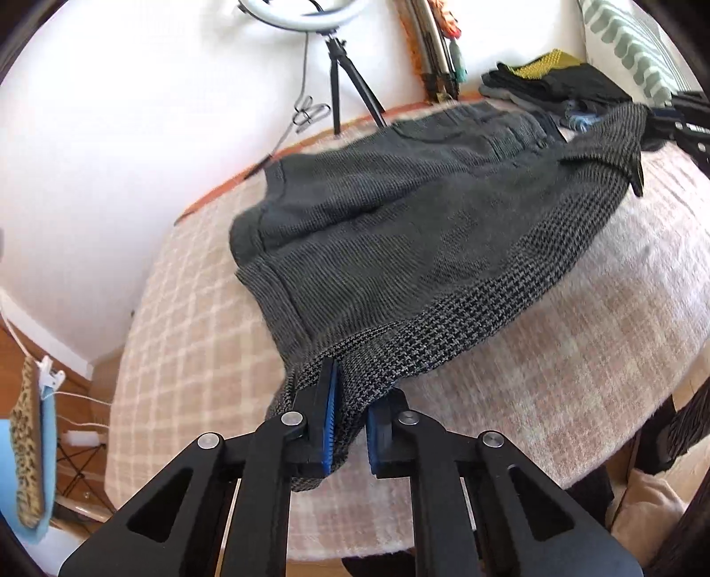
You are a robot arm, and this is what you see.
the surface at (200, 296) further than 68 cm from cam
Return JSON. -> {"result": false}
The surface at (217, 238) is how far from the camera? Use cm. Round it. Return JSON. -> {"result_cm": 37}
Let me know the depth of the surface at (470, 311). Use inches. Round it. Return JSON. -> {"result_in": 4}
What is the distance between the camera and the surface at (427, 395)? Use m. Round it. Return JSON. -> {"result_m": 0.15}
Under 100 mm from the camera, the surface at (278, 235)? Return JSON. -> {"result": false}
